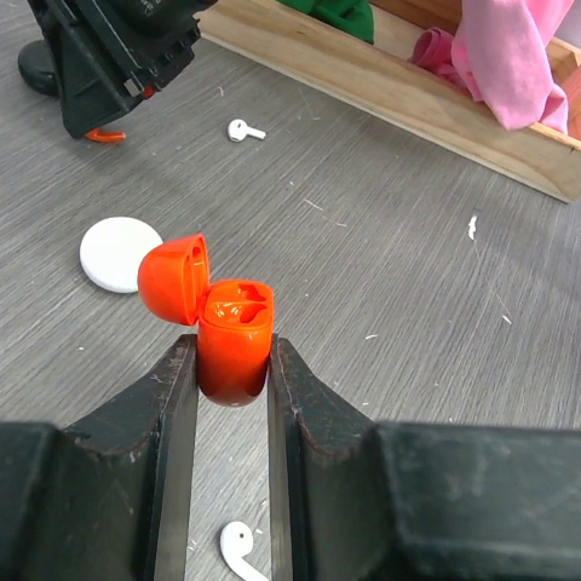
**Can I get the width of the lid at pixel (172,279), in centimetres?**
The true width of the lid at pixel (172,279) is 2.1 cm.

**Which sits closer to the camera, the tabletop at pixel (430,279) or the red charging case at pixel (239,324), in this frame?**
When the tabletop at pixel (430,279) and the red charging case at pixel (239,324) are compared by distance to the camera, the closer is the red charging case.

